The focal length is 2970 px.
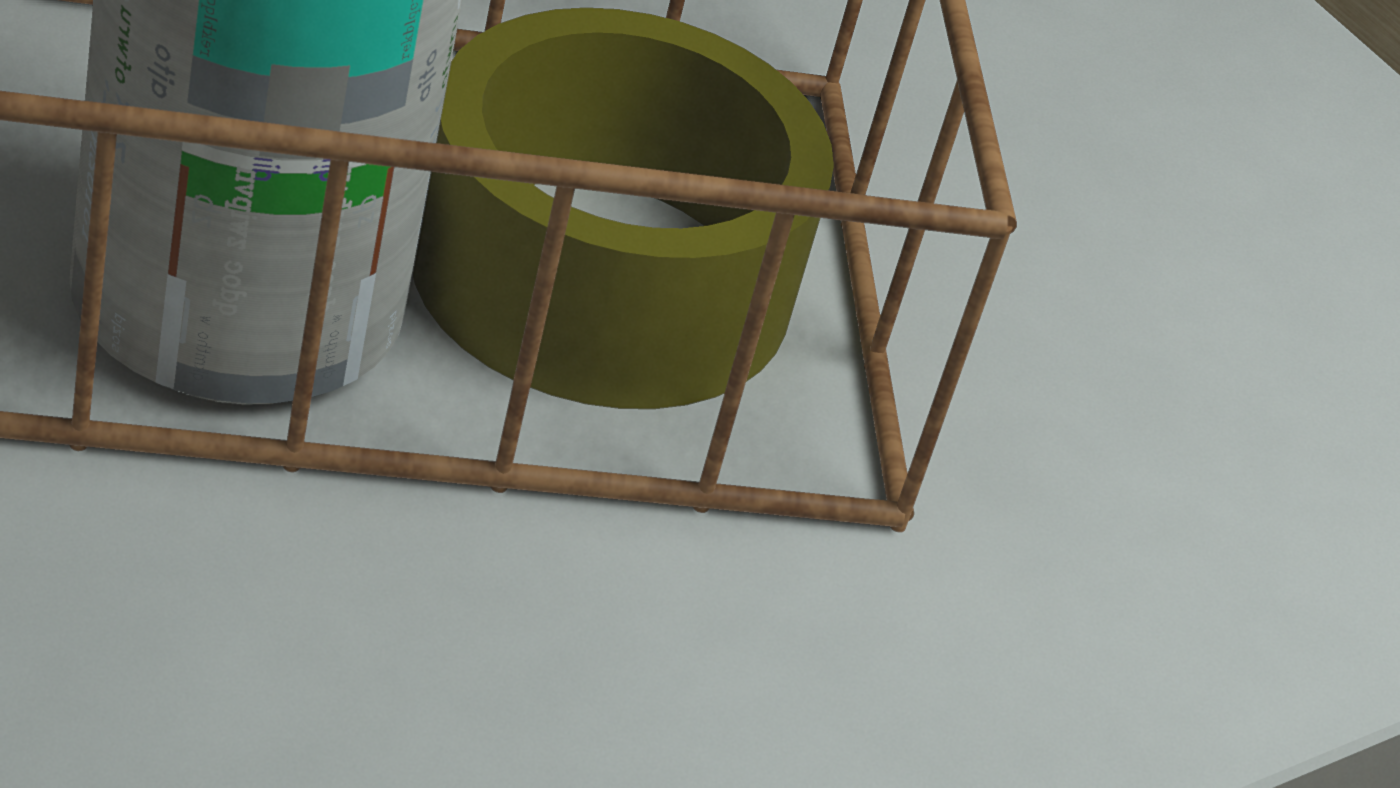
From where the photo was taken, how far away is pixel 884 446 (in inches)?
28.08

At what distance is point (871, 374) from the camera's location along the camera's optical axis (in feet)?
2.403

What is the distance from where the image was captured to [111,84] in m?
0.639

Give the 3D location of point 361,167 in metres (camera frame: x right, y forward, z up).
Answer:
(-0.073, 0.643, 0.049)

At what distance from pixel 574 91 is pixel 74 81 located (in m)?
0.129

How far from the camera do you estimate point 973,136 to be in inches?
26.08

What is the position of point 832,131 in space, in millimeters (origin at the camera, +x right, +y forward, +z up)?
(36, 804, 71)

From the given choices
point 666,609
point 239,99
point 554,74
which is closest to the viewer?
point 239,99

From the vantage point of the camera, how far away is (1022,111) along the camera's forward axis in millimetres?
840

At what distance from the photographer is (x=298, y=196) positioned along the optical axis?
640mm

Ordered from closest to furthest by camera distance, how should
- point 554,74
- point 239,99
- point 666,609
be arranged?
1. point 239,99
2. point 666,609
3. point 554,74

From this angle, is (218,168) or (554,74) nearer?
(218,168)

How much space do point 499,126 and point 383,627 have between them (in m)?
0.155

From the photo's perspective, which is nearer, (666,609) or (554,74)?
(666,609)

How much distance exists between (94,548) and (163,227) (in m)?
0.071

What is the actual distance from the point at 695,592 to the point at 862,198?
10.1cm

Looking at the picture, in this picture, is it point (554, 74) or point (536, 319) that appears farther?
point (554, 74)

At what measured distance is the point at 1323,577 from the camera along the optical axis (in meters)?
0.720

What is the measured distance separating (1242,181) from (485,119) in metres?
0.232

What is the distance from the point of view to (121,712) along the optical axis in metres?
0.612

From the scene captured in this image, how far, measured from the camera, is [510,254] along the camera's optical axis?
69.1 centimetres

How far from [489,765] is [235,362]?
0.377 ft

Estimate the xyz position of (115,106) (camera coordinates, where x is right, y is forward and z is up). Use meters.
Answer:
(-0.119, 0.605, 0.059)
